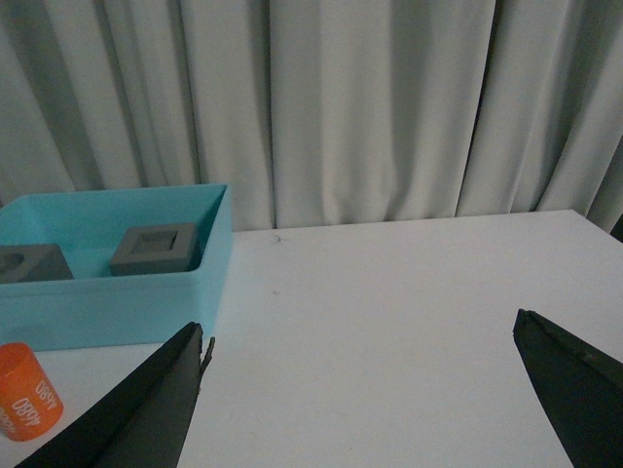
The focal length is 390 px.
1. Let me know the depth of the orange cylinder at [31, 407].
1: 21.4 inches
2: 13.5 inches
2
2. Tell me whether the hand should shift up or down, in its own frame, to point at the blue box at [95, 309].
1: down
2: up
1
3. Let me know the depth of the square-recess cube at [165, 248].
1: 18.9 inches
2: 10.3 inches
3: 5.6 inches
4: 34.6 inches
1
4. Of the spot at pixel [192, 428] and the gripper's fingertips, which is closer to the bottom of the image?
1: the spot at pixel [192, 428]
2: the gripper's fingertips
1
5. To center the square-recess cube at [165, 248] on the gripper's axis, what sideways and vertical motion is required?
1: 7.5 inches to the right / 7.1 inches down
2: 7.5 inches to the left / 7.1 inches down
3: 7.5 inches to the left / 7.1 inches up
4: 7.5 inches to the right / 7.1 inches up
2
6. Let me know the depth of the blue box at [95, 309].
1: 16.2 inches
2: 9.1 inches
1
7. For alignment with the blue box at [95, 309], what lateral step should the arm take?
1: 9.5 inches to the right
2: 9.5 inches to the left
2
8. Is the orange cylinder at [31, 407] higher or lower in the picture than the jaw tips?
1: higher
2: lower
2
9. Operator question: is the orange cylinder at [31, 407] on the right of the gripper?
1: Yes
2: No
2
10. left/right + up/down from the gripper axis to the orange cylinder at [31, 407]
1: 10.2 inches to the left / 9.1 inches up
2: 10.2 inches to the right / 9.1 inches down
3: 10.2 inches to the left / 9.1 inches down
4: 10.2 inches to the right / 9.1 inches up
3
